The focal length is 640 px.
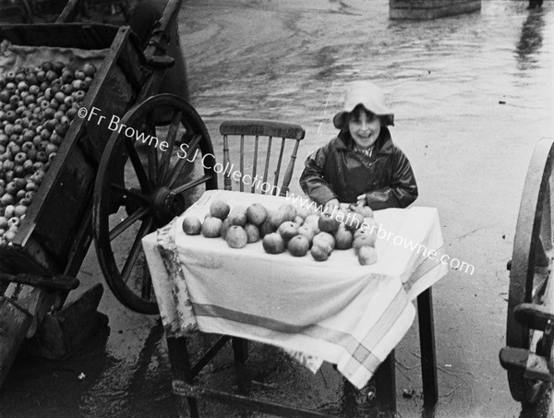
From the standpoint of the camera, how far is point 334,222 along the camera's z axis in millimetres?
2854

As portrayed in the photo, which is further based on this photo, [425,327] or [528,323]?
[425,327]

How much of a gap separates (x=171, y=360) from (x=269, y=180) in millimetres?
3490

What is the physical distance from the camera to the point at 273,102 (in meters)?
8.82

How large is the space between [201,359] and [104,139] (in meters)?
1.57

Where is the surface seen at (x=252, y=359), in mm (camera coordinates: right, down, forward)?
(-148, 911, 3900)

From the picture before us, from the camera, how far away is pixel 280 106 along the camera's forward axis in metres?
8.62

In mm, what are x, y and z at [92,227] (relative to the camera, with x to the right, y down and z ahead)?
(-1012, 101, 3541)

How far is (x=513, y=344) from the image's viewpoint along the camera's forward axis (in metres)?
2.72

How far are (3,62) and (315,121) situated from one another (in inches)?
162

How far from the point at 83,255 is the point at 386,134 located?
193 centimetres

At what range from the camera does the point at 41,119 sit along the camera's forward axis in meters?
4.16

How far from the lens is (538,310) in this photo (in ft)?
8.25

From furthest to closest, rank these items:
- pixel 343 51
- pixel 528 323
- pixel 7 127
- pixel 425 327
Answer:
pixel 343 51 → pixel 7 127 → pixel 425 327 → pixel 528 323

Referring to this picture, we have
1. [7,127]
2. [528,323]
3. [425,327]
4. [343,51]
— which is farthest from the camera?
[343,51]

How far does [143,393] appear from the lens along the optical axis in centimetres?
372

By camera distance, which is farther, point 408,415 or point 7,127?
point 7,127

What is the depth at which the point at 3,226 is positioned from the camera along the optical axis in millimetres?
3717

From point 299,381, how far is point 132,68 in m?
2.30

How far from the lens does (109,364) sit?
400cm

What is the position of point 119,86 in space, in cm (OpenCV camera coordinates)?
(-103, -80, 421)

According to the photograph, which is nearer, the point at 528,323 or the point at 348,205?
the point at 528,323

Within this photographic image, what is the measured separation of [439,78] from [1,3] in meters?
8.94
